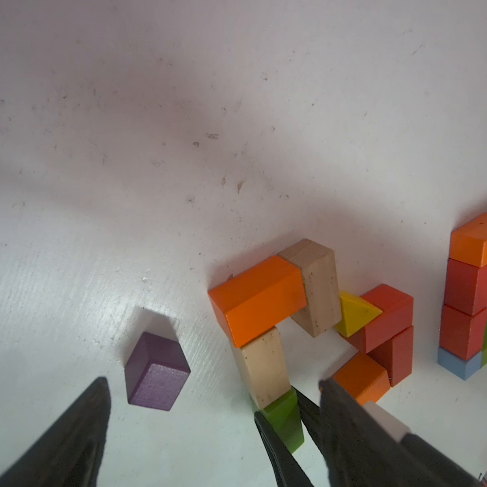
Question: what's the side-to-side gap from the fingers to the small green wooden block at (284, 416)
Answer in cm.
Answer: right 5.8 centimeters

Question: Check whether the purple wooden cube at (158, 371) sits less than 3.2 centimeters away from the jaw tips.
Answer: no

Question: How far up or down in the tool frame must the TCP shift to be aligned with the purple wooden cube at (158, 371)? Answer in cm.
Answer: down 5.0 centimeters

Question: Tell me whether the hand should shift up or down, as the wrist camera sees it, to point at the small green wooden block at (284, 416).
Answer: down

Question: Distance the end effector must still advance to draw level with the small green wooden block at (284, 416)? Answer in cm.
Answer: 6.9 centimeters

